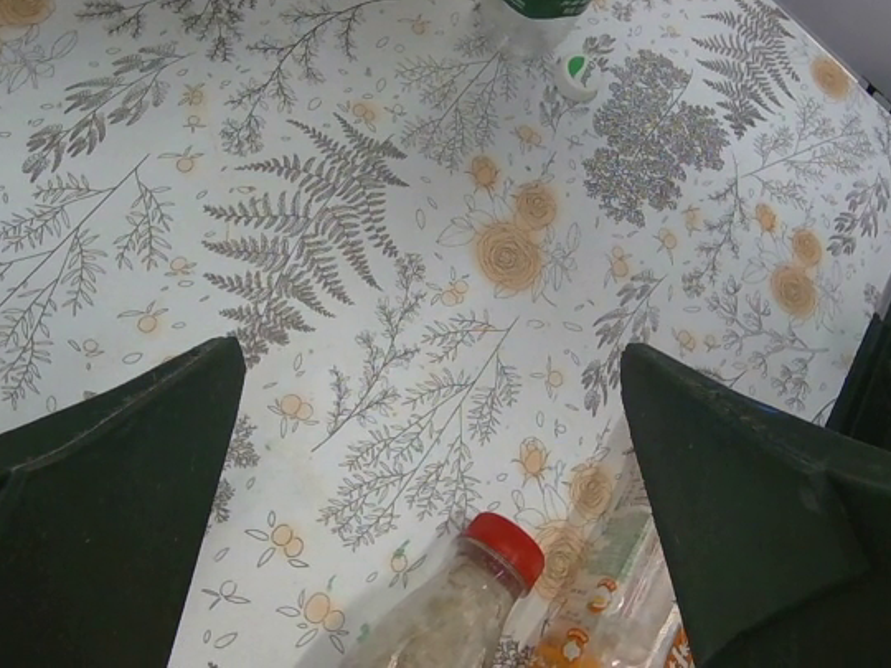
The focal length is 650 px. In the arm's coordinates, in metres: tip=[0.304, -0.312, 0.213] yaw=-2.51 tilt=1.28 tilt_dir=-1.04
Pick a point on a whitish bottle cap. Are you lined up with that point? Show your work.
Whitish bottle cap: at (578, 78)
Spot straight below the gripper: (305, 452)
Offset right in the picture ≈ 0.158 m
Offset up in the picture ≈ 0.250 m
Picture right, in the arm's axes = (cos(yaw), sin(yaw)) = (cos(-2.51), sin(-2.51)) = (-0.807, -0.590)
Picture up, in the arm's axes = (-sin(yaw), cos(yaw)) = (0.590, -0.807)
Move = offset right × picture right + offset up × picture up = 0.158 × (-0.807, -0.590) + 0.250 × (0.590, -0.807) = (0.020, -0.295) m
Target = tip + move = (0.304, -0.312) + (0.020, -0.295) = (0.324, -0.607) m
Length of the move = √(0.020² + (-0.295)²) = 0.296 m
Lined up (within 0.02 m)? 0.296 ≥ 0.02, so no
